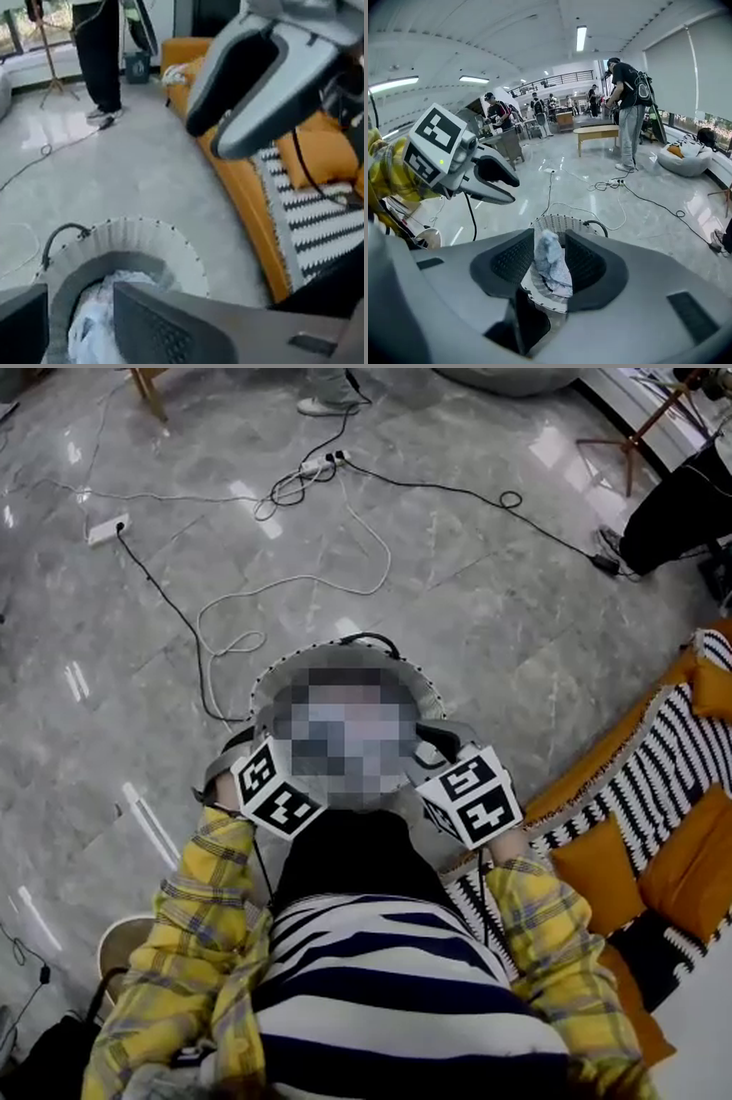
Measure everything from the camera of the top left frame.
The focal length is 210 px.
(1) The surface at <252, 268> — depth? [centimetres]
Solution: 92.7 centimetres
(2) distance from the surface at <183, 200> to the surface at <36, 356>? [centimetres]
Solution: 101.9 centimetres
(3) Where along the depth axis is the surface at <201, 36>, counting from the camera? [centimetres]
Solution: 146.7 centimetres
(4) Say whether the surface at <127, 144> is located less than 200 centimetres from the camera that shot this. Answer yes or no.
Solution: yes
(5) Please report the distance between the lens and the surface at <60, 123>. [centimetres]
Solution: 134.7 centimetres
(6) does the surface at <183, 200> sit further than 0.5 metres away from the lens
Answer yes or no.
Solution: yes
